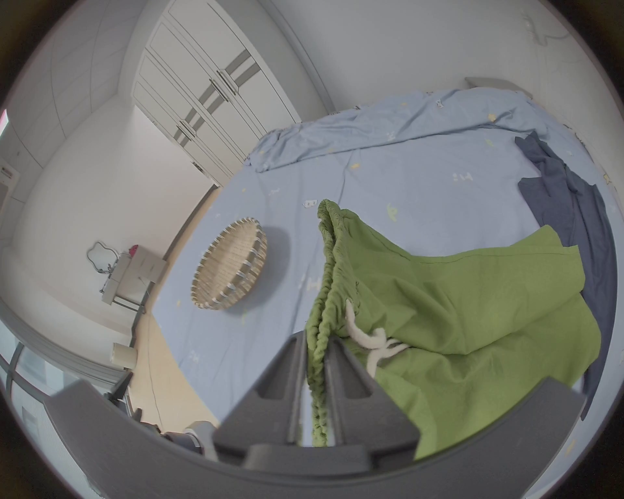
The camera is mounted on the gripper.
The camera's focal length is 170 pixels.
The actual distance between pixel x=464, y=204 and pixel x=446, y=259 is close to 12.8 cm.
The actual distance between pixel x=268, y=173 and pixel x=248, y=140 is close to 73.6 cm.
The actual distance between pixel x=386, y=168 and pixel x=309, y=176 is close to 29.3 cm.
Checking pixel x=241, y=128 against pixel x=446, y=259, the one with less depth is pixel x=446, y=259.
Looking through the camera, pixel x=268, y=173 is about 84.2 cm away.
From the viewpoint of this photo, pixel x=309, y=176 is 60.6 cm away.
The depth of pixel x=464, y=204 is 25.1 cm.
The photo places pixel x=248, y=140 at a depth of 124.4 cm.
